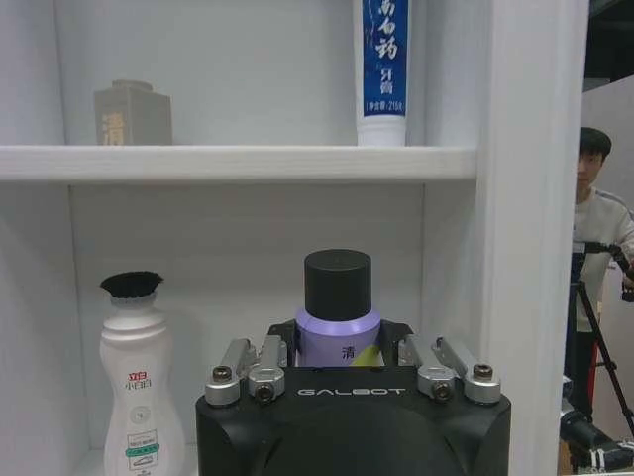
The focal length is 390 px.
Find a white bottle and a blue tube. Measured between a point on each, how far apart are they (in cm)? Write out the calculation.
White bottle: pixel (140, 382), depth ≈ 23.5 cm
Blue tube: pixel (382, 70), depth ≈ 24.7 cm
Gap across the image ≈ 24.6 cm
Depth gap = 24.7 - 23.5 = 1.2 cm
Straight-line distance = √(gap across the image² + depth gap²) = √(24.6² + 1.2²) = 24.6 cm
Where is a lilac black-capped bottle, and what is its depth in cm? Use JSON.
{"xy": [337, 314], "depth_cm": 18.1}
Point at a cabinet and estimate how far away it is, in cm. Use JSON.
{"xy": [247, 163], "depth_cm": 20.4}
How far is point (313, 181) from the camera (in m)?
0.217
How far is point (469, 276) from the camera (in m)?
0.217
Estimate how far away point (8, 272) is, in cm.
21.8
